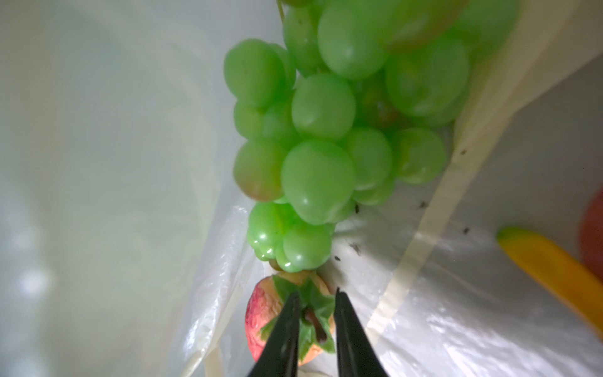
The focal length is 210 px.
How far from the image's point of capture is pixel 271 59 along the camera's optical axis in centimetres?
7.4

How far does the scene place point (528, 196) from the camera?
0.213 ft

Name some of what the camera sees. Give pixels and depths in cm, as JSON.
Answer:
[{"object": "red strawberry", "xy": [261, 321], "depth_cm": 11.5}]

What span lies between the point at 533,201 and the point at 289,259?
8.2cm

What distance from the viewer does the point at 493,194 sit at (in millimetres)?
71

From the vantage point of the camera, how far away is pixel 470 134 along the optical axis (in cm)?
7.2

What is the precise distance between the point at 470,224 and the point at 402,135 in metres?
0.041

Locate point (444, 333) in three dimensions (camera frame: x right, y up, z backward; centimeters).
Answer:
(5.7, -6.1, -9.2)

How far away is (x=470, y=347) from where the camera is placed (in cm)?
8.5

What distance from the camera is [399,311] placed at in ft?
0.347

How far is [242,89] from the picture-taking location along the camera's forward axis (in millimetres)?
75

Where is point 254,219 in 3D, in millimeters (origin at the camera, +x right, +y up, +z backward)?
(-25, -15, -91)

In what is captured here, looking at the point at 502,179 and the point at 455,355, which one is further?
the point at 455,355

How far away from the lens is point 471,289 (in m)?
0.081

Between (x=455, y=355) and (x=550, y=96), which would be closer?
(x=550, y=96)

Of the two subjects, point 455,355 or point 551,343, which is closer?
point 551,343

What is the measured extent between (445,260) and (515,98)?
0.191 ft
